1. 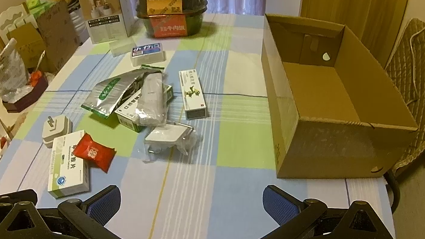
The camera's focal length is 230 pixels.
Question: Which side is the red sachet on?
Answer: left

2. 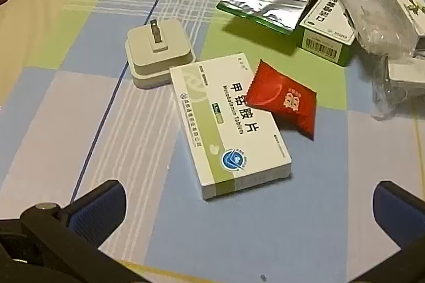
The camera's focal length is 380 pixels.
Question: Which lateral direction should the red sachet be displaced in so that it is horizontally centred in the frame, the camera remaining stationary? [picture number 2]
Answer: left

